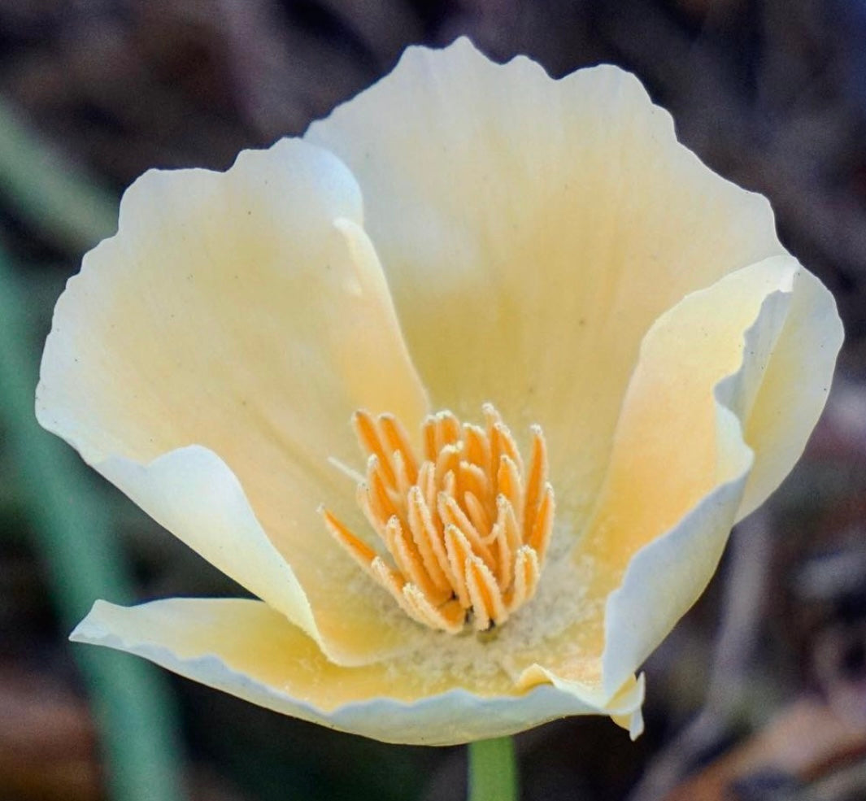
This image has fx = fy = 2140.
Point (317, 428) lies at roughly 13.5 cm from the camera.
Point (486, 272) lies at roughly 13.5 cm from the camera.
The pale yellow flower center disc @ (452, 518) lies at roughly 12.4 cm from the camera.
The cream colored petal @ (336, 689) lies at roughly 12.1 cm from the camera.
